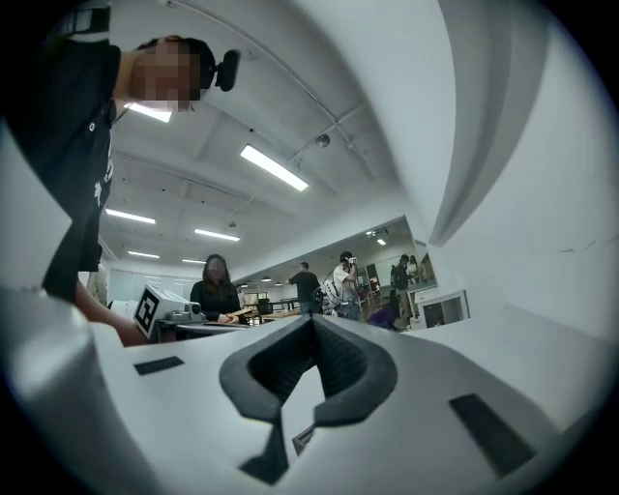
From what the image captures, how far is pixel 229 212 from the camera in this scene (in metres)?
3.99

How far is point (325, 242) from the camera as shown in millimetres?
3583

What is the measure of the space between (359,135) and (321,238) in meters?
2.40

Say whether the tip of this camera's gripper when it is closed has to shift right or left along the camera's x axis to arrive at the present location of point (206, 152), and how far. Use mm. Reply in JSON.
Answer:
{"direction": "left", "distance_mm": 1811}

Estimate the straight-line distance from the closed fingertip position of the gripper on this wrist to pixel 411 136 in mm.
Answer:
1237

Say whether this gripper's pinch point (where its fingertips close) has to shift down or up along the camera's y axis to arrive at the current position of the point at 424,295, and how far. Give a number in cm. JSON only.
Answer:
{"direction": "down", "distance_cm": 63.7}

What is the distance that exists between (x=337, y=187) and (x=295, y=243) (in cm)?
193.9

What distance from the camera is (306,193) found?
11.391 feet

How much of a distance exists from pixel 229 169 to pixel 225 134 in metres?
0.77

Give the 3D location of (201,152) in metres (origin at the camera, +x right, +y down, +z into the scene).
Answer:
(-1.897, -1.606, 1.932)

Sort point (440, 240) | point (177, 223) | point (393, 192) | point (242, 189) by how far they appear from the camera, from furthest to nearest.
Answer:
point (177, 223), point (242, 189), point (393, 192), point (440, 240)

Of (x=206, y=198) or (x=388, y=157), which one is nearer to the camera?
(x=388, y=157)

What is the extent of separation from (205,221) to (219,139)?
329.4cm

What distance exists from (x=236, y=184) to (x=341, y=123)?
2.40 m

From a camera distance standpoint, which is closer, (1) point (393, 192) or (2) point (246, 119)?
(2) point (246, 119)

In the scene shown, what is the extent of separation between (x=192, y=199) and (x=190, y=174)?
113.8cm

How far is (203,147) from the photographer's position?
1.86 meters

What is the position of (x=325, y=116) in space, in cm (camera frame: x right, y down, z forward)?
(21.7, -183.4, 168.4)

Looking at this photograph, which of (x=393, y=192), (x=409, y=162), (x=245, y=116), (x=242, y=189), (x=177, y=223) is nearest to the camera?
(x=409, y=162)

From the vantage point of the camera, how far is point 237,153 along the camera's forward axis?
2.15 metres

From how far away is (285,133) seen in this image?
1.89 m

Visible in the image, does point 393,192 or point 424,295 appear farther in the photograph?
point 393,192

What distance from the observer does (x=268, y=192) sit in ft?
10.84

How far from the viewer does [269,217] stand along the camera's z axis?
14.986 ft

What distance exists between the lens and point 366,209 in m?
3.02

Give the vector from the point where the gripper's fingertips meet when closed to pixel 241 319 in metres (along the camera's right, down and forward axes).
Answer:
(-0.604, 0.617, 1.025)

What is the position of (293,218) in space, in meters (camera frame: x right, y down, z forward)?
(-0.511, -0.794, 4.352)
